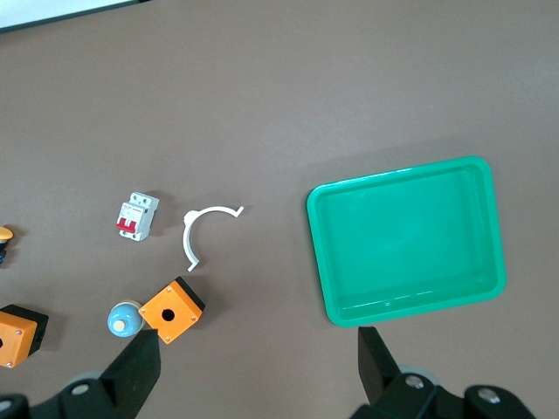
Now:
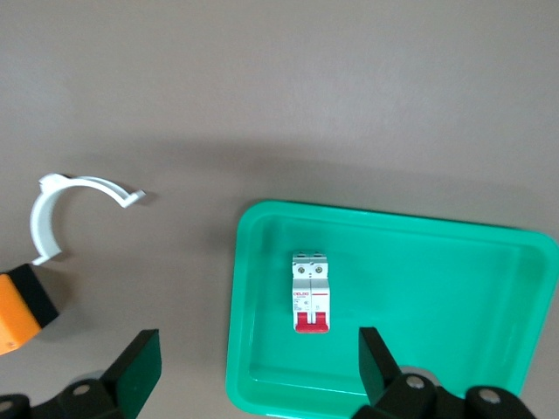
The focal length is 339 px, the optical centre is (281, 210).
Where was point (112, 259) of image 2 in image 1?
[232, 256]
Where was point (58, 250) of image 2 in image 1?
[198, 260]
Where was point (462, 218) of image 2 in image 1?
[428, 164]
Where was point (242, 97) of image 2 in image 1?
[286, 136]
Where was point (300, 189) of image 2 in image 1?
[333, 177]
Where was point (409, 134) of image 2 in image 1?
[382, 128]
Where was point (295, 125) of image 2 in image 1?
[320, 142]
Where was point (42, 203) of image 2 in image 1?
[187, 231]
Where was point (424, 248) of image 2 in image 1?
[414, 188]
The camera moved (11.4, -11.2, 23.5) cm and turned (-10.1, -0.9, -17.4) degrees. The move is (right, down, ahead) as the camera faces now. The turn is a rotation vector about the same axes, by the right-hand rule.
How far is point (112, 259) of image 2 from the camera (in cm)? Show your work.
Same point in image 1: (232, 256)
Lens distortion: small
With the camera's turn undone = (232, 256) rotated by (10.1, 0.9, 17.4) degrees = (235, 181)
Shift in x = 235 − 112 = 123 px
Pixels from centre = 235 − 281 = -46 px
Depth = (focal length × move right − pixels from centre × move ahead) / shift = (339 × 11.4 − (-46) × 23.5) / 123 = (3864.6 − (-1081)) / 123 = 4945.6 / 123 = 40.2 cm
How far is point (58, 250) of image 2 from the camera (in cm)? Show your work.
Same point in image 1: (198, 260)
Lens distortion: small
With the camera's turn undone = (198, 260) rotated by (10.1, 0.9, 17.4) degrees = (202, 175)
Shift in x = 202 − 58 = 144 px
Pixels from centre = 202 − 281 = -79 px
Depth = (focal length × move right − pixels from centre × move ahead) / shift = (339 × 11.4 − (-79) × 23.5) / 144 = (3864.6 − (-1856.5)) / 144 = 5721.1 / 144 = 39.7 cm
